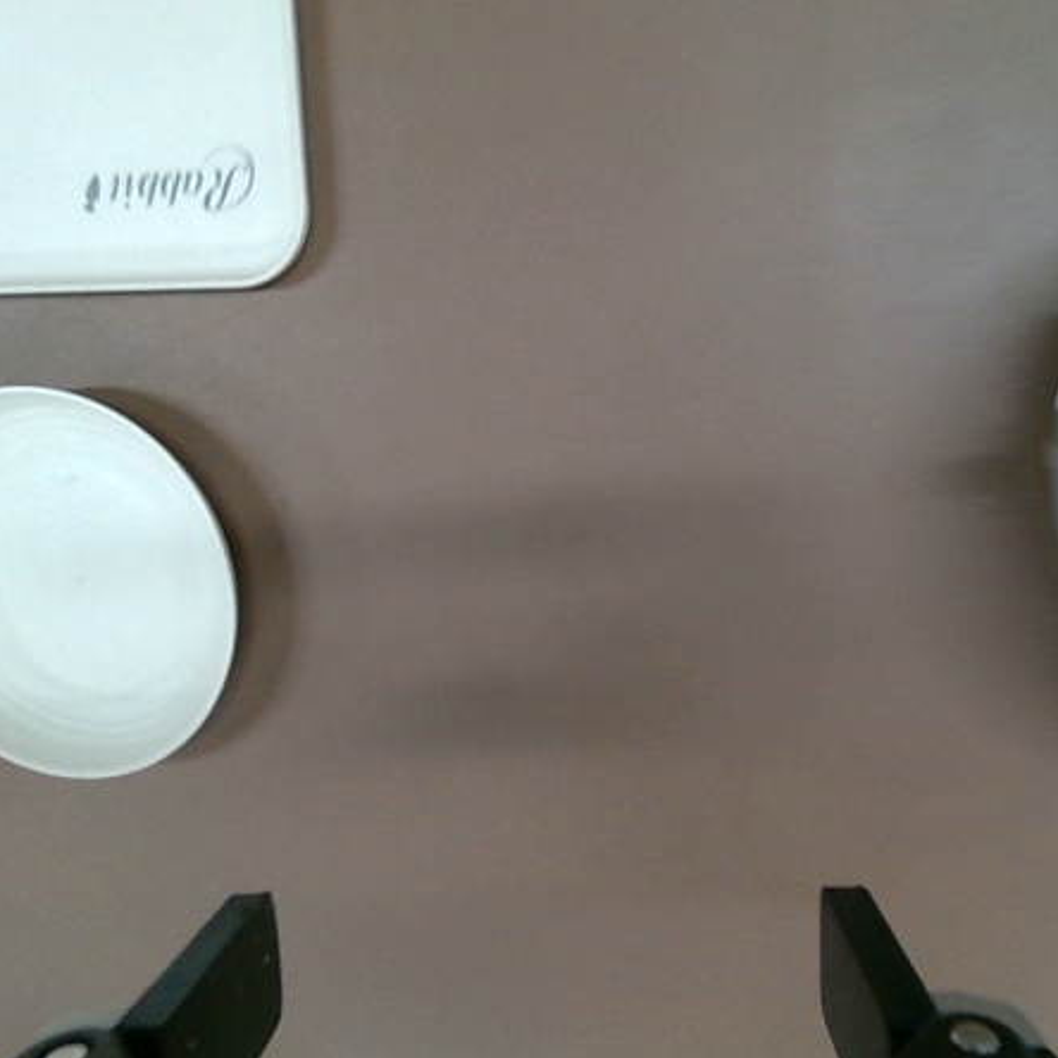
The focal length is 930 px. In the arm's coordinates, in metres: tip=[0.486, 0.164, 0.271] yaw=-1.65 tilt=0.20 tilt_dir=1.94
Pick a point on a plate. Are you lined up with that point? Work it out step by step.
Plate: at (51, 556)
Spot straight below the gripper: (688, 582)
Gap right in the picture ≈ -0.333 m
Gap up in the picture ≈ 0.006 m
Picture right, in the arm's axes = (cos(yaw), sin(yaw)) = (cos(-1.65), sin(-1.65)) = (-0.079, -0.997)
Picture up, in the arm's axes = (-sin(yaw), cos(yaw)) = (0.997, -0.079)
Move = gap right × picture right + gap up × picture up = -0.333 × (-0.079, -0.997) + 0.006 × (0.997, -0.079) = (0.032, 0.332) m
New position = tip + move = (0.486, 0.164) + (0.032, 0.332) = (0.518, 0.496) m
Length of the move = √(0.032² + 0.332²) = 0.334 m
Lined up (within 0.02 m)? 0.334 ≥ 0.02, so no
